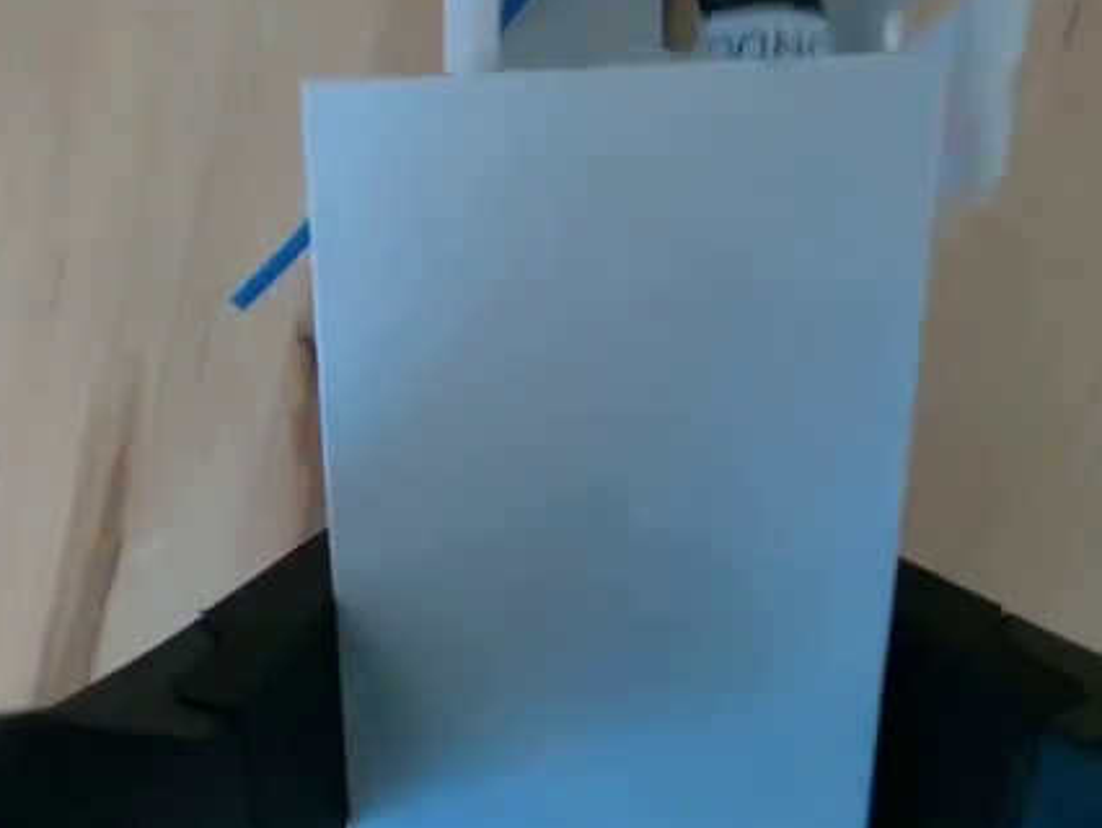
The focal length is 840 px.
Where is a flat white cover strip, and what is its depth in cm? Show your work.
Location: (624, 441)
Edges: (327, 468), (904, 468)
Apparent size = 904 - 327 = 577 px
True size ≈ 4.9 cm
Depth = focal length * true size / apparent size = 840 * 4.9 / 577 = 7.1 cm
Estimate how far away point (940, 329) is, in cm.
11.6
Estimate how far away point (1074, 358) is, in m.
0.113
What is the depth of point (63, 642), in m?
0.131
